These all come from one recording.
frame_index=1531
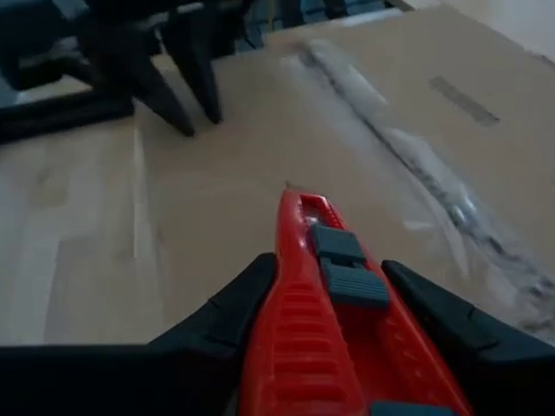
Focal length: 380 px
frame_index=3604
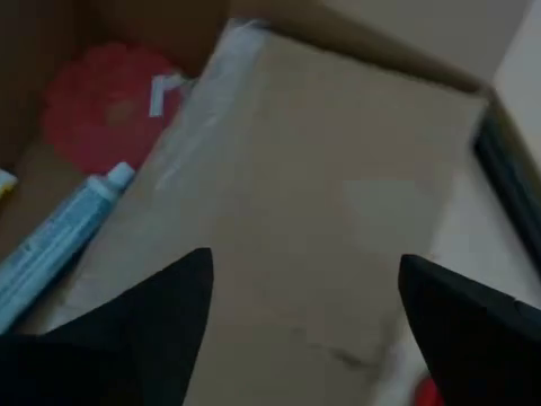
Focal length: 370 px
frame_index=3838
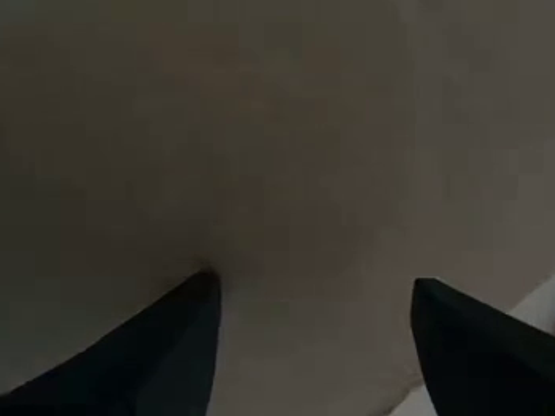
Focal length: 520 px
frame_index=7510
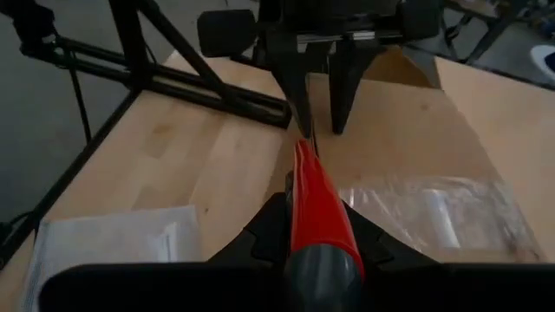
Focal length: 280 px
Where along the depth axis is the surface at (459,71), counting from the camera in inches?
38.6
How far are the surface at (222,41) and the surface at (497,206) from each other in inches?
10.3
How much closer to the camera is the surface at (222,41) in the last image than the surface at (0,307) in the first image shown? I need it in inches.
7.7
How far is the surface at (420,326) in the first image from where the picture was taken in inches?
3.0
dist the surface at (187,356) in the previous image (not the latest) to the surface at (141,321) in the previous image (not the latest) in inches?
0.4
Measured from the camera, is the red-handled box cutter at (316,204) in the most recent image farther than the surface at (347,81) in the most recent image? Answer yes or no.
No.
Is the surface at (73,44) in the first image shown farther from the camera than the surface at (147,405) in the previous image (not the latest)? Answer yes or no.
Yes.
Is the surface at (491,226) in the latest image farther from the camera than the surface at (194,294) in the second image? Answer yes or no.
Yes.
